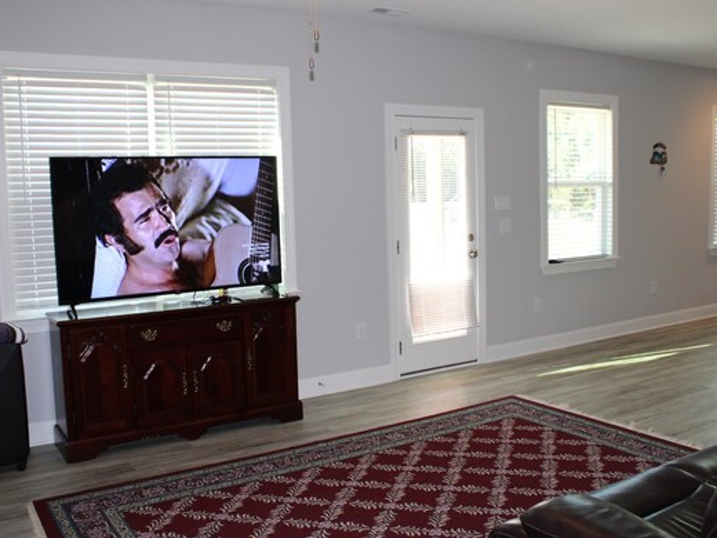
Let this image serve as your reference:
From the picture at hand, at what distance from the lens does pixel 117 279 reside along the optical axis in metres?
4.02

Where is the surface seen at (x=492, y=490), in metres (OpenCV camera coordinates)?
(0.63, 1.03, 3.31)

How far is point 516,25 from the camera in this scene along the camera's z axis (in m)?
5.53

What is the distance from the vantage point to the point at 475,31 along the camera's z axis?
18.6ft

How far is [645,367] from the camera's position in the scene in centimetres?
562

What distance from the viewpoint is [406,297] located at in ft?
18.1

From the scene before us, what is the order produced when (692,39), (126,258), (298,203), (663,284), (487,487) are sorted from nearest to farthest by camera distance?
(487,487)
(126,258)
(298,203)
(692,39)
(663,284)

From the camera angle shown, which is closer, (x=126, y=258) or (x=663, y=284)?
(x=126, y=258)

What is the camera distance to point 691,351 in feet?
20.2

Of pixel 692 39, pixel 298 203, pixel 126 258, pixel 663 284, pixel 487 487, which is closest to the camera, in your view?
pixel 487 487

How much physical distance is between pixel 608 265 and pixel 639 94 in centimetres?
173

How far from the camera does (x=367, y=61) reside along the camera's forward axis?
5.22 m

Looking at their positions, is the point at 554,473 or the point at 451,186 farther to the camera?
the point at 451,186

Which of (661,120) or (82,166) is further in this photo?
(661,120)

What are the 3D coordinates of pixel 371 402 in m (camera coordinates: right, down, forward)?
(0.09, 0.92, 4.88)

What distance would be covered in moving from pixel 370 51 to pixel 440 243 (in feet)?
5.19

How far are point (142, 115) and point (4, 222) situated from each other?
105 cm

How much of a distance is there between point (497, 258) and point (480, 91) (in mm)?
1399

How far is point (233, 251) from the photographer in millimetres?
4400

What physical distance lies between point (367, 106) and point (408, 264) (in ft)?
4.08

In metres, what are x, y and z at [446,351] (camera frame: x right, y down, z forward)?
(0.71, 0.67, 5.77)

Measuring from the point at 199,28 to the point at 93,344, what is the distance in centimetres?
213

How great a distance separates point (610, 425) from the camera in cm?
418
